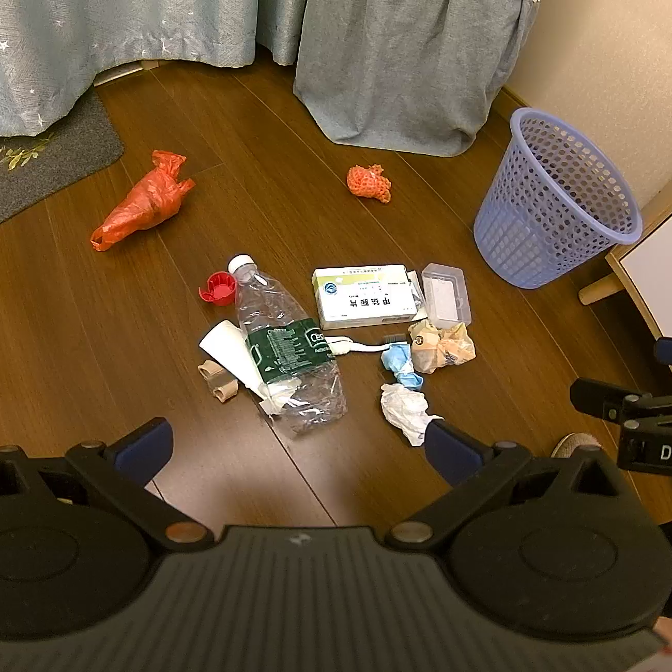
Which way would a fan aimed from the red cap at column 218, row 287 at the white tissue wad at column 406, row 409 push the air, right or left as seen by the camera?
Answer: Right
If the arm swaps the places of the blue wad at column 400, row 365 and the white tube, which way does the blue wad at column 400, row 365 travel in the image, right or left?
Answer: Left
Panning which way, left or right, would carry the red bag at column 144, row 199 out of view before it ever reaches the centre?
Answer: Right
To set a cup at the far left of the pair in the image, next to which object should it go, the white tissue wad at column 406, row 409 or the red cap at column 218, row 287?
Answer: The red cap
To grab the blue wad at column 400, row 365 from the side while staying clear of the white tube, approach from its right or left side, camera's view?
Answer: Right
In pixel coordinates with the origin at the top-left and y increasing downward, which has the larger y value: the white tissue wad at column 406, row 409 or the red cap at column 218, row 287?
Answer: The white tissue wad
